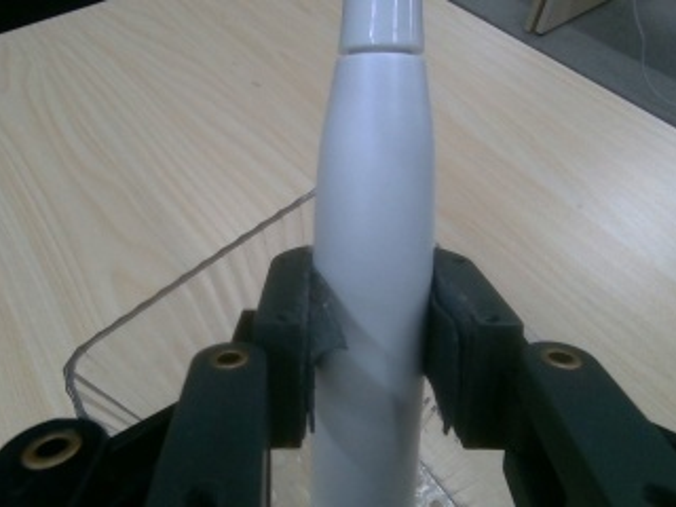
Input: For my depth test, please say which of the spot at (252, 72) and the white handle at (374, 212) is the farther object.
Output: The spot at (252, 72) sits farther back.
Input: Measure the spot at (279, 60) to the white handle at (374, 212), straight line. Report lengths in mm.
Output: Straight line: 316 mm.
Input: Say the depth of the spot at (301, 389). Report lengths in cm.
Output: About 7.3 cm.
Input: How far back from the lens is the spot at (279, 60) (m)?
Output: It's roughly 0.360 m from the lens.
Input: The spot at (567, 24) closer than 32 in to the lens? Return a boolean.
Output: False
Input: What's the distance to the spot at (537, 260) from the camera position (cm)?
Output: I'd estimate 25.9 cm.
